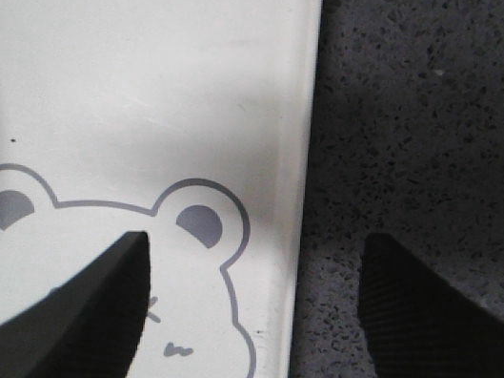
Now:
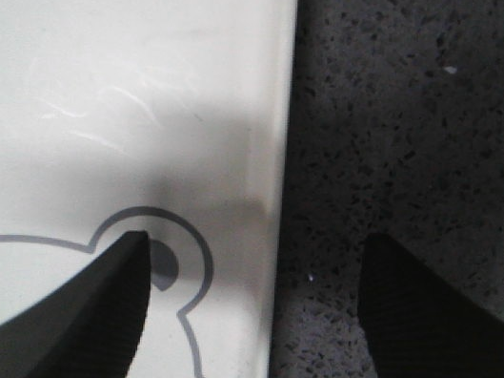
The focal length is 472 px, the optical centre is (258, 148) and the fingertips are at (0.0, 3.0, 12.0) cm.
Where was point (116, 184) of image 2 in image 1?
[176, 160]
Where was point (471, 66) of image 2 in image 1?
[454, 69]
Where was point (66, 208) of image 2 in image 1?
[135, 179]
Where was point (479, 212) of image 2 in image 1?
[465, 187]
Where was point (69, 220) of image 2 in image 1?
[137, 189]
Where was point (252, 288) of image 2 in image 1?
[281, 248]
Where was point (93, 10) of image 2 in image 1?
[166, 25]
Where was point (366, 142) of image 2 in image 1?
[373, 129]
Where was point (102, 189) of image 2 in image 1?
[164, 164]
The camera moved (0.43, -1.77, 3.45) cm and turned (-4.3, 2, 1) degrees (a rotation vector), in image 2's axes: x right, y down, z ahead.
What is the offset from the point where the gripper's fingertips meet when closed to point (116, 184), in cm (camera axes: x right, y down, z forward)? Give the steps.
In image 1: (176, 160)
Lens distortion: small
Without the rotation = (176, 160) rotated by (4.3, -2, -1) degrees = (159, 126)
Parallax in y = 126 - 184 = -58 px
Pixels from centre = 126 - 148 = -22 px
Depth = (focal length × move down - pixels from centre × move ahead) / parallax = (472 × (-1.77) - (-22) × 3.45) / (-58) = (-835.44 - (-75.9)) / (-58) = -759.54 / (-58) = 13.1 cm
Right of the camera = (x - centre x) × depth / focal length = (116 - 258) × 13.1 / 472 = -3.9 cm
Down from the camera = (y - centre y) × depth / focal length = (184 - 148) × 13.1 / 472 = 1.0 cm
From the fingertips = (right, down, depth) - fingertips = (-3.9, 1.0, 13.1) - (0.0, 3.0, 12.0) = (-3.9, -2.0, 1.1) cm
Would closing now pinch that exact spot? no
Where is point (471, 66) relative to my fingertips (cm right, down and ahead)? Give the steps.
In image 1: (454, 69)
Lens distortion: small
Without the rotation = (454, 69) rotated by (4.3, -2, -1) degrees = (436, 30)
Parallax in y = 30 - 66 = -36 px
Pixels from centre = 30 - 148 = -118 px
Depth = (focal length × move down - pixels from centre × move ahead) / parallax = (472 × (-1.77) - (-118) × 3.45) / (-36) = (-835.44 - (-407.1)) / (-36) = -428.34 / (-36) = 11.9 cm
Right of the camera = (x - centre x) × depth / focal length = (471 - 258) × 11.9 / 472 = 5.4 cm
Down from the camera = (y - centre y) × depth / focal length = (66 - 148) × 11.9 / 472 = -2.1 cm
From the fingertips = (right, down, depth) - fingertips = (5.4, -2.1, 11.9) - (0.0, 3.0, 12.0) = (5.4, -5.1, -0.1) cm
Would closing now pinch that exact spot? no
